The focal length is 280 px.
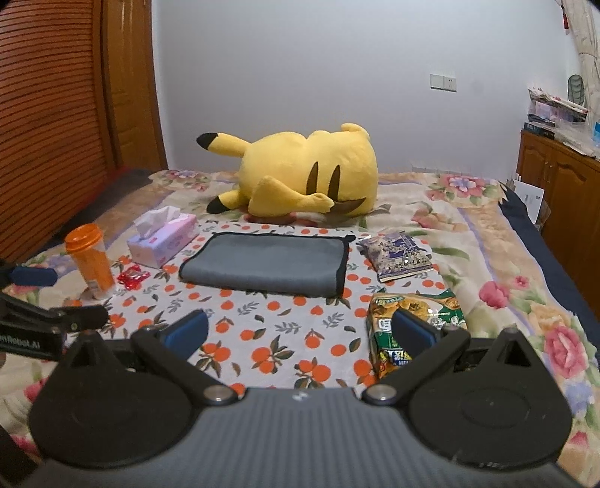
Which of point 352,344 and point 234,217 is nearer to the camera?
point 352,344

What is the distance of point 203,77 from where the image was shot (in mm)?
1579

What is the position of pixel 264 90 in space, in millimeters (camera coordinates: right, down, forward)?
(-237, -988, 1568)

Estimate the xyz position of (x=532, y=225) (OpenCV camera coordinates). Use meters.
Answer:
(0.743, -0.065, 0.662)

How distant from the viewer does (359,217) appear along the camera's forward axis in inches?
29.20

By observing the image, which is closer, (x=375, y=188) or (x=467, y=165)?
(x=375, y=188)

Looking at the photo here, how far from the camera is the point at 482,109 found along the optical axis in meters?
1.31

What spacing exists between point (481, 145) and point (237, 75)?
1647 mm

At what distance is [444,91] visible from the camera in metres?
1.33

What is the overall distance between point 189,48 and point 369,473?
2.17 meters

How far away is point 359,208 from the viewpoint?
0.70m

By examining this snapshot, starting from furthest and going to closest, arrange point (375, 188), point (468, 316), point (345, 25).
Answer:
point (345, 25)
point (375, 188)
point (468, 316)

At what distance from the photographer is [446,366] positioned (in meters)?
0.07

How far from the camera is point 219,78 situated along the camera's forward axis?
156.6 cm

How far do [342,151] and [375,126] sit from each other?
108.2 centimetres

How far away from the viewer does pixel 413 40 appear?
47.60 inches

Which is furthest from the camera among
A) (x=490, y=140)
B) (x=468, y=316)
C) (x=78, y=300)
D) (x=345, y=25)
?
(x=490, y=140)

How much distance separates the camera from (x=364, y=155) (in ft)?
2.15

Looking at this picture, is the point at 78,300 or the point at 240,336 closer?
the point at 240,336

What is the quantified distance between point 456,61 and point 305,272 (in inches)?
64.92

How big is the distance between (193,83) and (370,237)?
69.87 inches

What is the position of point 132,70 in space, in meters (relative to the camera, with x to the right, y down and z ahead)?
(-1.157, -1.198, 1.353)

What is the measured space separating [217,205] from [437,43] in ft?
5.12
